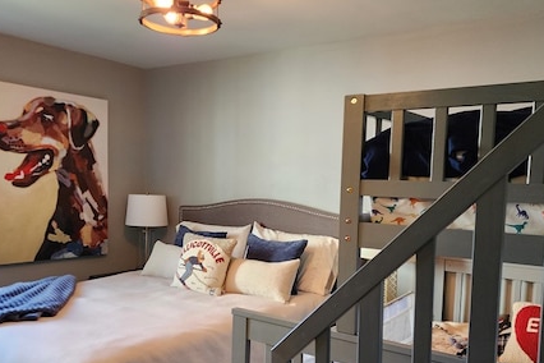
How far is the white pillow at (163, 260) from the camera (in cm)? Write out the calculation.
Opposite edges: (166, 243), (156, 277)
Actual size ≈ 26.1 cm
Size in pixels = √((166 − 156)² + (277 − 243)²) = 35 px
Focal length ≈ 500 px
Distance = focal length × actual size ÷ size in pixels = 500 × 26.1 ÷ 35 = 372.9 cm
